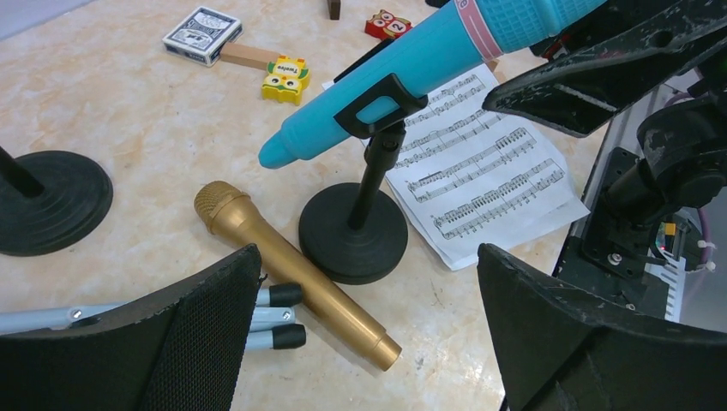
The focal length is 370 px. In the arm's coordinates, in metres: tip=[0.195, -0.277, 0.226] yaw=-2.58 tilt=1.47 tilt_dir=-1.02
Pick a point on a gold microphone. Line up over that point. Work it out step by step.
Gold microphone: at (225, 209)
Going straight down, the gripper lands at: (340, 362)
Offset right in the image ≈ -0.112 m
Offset up in the image ≈ 0.115 m
Image right, in the arm's axes = (cos(yaw), sin(yaw)) = (cos(-2.58), sin(-2.58)) = (-0.846, -0.533)
Image up, in the arm's axes = (-sin(yaw), cos(yaw)) = (0.533, -0.846)
Move = offset right · image right + offset up · image up = -0.112 · (-0.846, -0.533) + 0.115 · (0.533, -0.846) = (0.156, -0.038) m
New position = tip + move = (0.195, -0.277) + (0.156, -0.038) = (0.351, -0.315) m
Distance to move = √(0.156² + (-0.038)²) = 0.161 m
Lined up already (within 0.02 m)? 0.161 ≥ 0.02, so no
